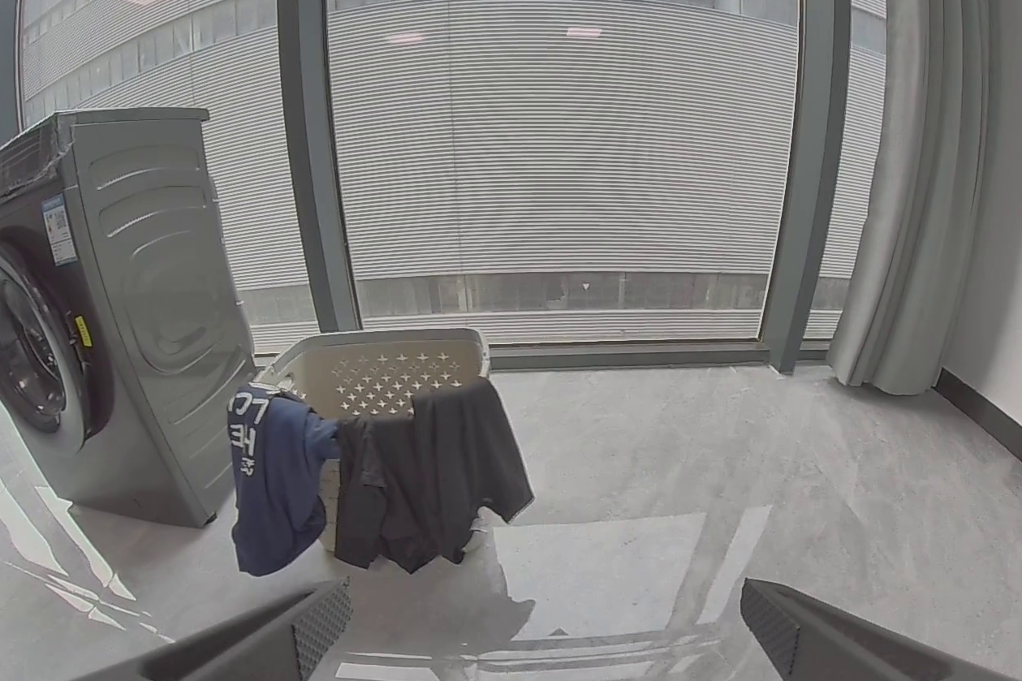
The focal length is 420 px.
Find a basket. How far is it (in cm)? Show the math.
Pixel: (368, 370)
Edge pixels: (257, 377), (488, 369)
Size in pixels = √((488 - 257)² + (377 - 369)²) = 231 px
Physical size ≈ 41.4 cm
Depth = focal length × physical size / size in pixels = 420 × 41.4 / 231 = 75.3 cm
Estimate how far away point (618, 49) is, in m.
1.02
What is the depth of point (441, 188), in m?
1.19
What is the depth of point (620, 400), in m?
1.21
